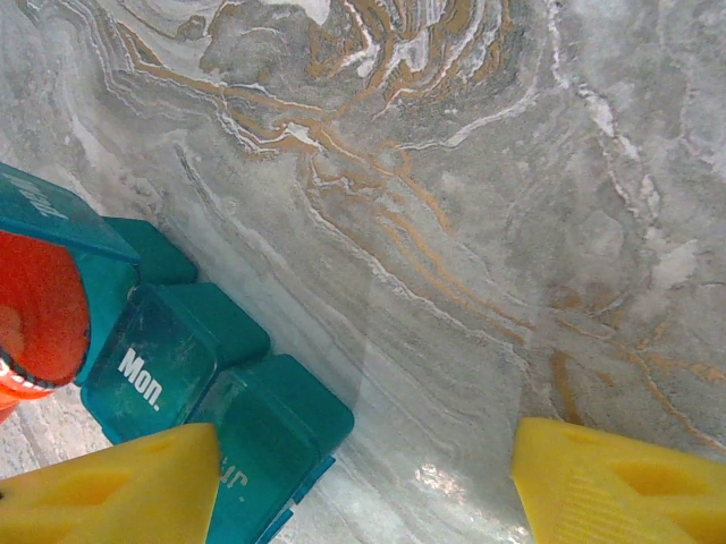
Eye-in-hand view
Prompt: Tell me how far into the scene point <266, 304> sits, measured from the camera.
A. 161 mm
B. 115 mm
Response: B.

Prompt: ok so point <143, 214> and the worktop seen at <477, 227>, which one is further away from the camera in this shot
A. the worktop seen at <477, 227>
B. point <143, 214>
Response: B.

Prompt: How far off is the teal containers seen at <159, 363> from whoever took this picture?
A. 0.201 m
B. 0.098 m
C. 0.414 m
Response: B.

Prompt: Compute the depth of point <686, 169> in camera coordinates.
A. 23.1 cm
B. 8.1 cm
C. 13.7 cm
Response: B.

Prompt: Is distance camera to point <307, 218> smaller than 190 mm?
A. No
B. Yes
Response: B.

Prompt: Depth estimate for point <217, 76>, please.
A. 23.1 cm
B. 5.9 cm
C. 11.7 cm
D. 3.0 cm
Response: C.

